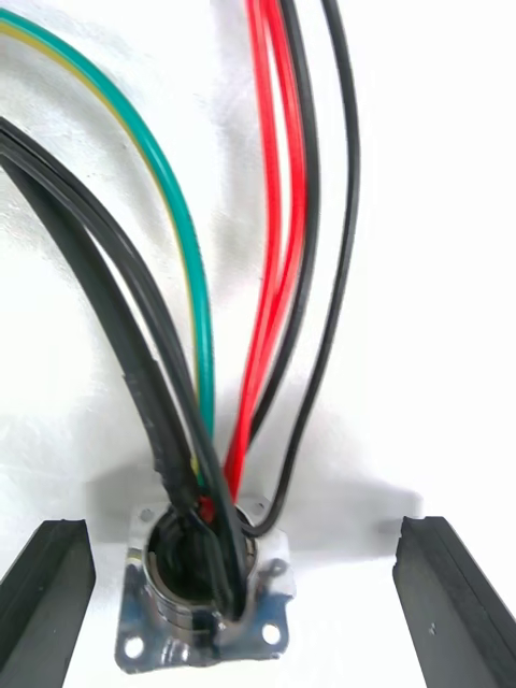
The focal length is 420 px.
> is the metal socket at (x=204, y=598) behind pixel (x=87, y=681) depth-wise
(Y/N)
N
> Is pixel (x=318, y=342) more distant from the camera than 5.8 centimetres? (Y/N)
Y
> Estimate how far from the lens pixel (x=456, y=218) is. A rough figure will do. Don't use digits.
eight centimetres
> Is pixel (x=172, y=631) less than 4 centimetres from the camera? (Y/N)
N
